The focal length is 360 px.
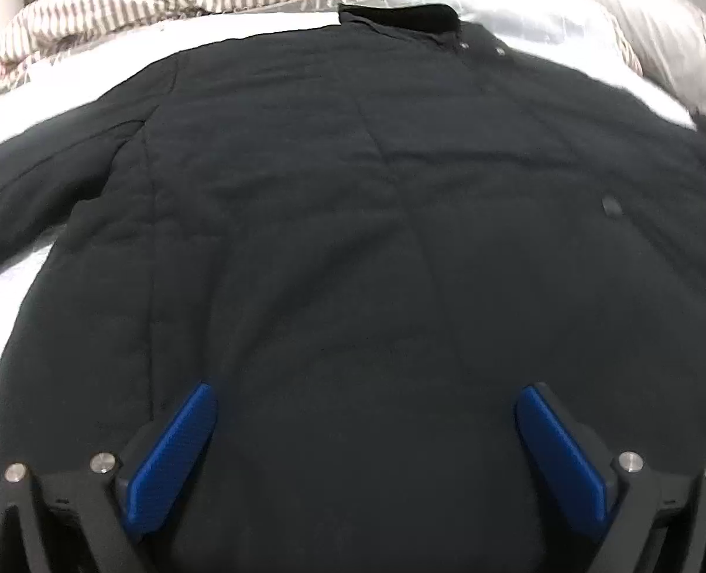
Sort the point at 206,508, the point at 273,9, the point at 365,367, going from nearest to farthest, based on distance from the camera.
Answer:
the point at 206,508 → the point at 365,367 → the point at 273,9

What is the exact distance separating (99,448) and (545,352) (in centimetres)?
15.1

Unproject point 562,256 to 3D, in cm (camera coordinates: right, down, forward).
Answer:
(9.1, -1.3, 13.7)

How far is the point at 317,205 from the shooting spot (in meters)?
0.144

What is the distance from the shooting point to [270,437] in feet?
0.302

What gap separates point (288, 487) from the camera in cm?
8.3

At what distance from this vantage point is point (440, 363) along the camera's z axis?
0.357 feet

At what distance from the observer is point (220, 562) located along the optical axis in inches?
2.64

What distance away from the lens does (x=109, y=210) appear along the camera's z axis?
0.427 feet

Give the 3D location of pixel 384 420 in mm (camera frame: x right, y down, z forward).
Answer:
(9, 38, 97)

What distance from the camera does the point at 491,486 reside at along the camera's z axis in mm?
84

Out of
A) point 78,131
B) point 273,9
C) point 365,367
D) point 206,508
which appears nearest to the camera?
point 206,508

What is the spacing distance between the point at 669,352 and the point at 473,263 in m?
0.100

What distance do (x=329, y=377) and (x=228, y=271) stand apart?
0.173 ft

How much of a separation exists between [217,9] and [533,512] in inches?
31.61

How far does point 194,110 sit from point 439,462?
0.213 metres

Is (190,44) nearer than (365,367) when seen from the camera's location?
No

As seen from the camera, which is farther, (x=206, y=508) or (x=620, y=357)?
(x=620, y=357)

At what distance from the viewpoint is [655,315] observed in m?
0.119

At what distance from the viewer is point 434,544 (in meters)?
0.074

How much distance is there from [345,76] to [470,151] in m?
0.114

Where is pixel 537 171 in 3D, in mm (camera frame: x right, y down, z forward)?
(102, -65, 175)

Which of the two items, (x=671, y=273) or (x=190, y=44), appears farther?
(x=190, y=44)
